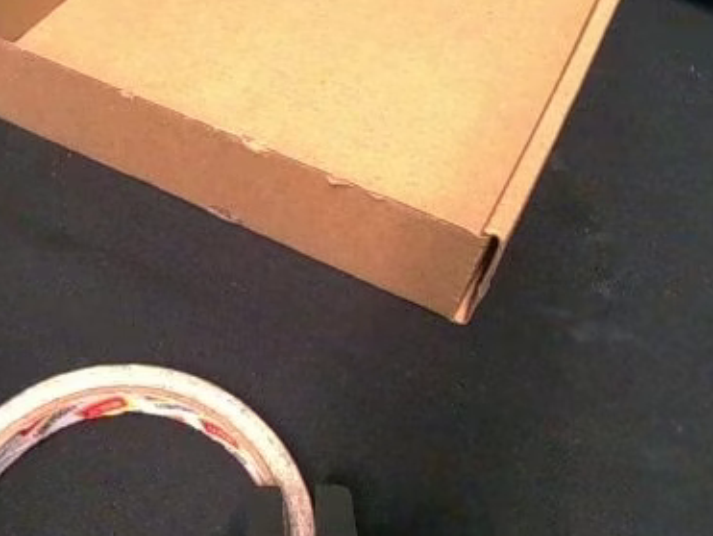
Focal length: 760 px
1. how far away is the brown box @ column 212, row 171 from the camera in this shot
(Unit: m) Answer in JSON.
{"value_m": 0.219}
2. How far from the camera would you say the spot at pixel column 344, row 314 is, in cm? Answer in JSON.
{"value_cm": 21.9}
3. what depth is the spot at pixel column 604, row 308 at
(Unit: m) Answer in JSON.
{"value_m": 0.231}
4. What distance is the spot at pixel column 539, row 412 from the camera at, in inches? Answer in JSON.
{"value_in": 8.2}
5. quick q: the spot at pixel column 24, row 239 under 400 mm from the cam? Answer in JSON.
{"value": true}
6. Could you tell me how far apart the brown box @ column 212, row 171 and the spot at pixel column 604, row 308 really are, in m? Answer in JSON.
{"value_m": 0.122}
